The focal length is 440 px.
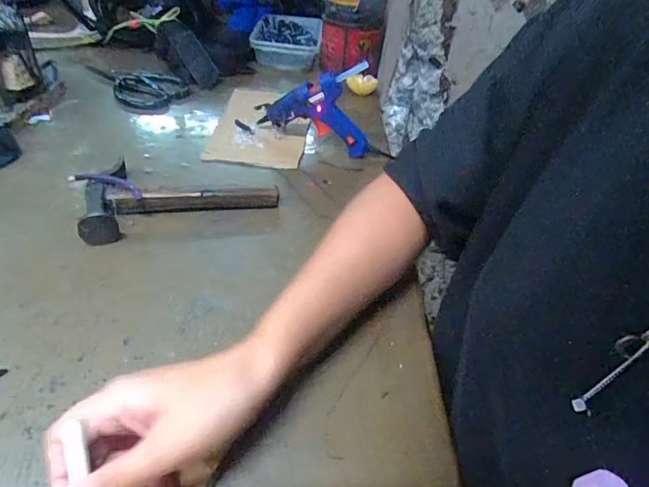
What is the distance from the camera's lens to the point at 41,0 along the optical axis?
831 millimetres

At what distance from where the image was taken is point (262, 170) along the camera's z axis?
1.719ft

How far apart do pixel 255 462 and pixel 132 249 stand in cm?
23.3

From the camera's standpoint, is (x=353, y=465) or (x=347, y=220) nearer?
(x=353, y=465)

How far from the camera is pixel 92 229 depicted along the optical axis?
1.284 ft

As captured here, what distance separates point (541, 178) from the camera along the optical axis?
0.269 meters

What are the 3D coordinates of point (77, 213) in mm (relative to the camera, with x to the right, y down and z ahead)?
(-247, -30, 436)

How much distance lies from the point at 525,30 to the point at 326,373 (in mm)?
265

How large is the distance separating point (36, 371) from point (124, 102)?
0.441 metres

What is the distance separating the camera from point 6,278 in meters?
0.369

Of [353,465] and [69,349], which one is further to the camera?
[69,349]

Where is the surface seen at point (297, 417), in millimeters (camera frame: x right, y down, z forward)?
(-19, 120, 300)

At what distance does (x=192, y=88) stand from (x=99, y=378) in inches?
19.52

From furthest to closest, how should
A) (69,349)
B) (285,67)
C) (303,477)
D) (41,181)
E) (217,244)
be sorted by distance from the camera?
(285,67) > (41,181) > (217,244) > (69,349) > (303,477)

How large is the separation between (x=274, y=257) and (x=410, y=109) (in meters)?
0.345

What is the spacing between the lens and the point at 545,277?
0.273 meters

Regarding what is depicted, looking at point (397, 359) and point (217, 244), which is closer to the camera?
point (397, 359)

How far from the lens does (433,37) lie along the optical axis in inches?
20.42

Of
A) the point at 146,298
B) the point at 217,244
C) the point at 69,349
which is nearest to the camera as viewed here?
the point at 69,349

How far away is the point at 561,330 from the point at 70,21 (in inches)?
36.56

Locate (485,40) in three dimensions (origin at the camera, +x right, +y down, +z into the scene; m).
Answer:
(0.189, -0.238, 0.511)

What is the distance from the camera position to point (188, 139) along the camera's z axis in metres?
0.550

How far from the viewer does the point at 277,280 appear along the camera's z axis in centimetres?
39.2
